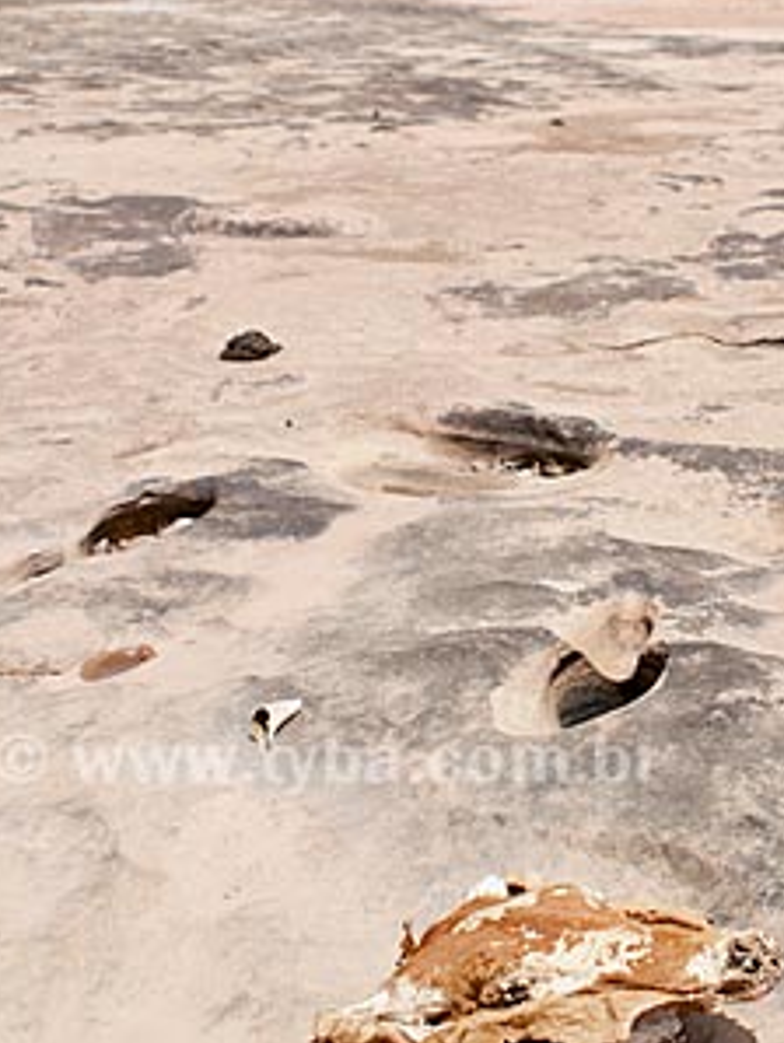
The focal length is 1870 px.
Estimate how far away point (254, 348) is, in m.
4.215
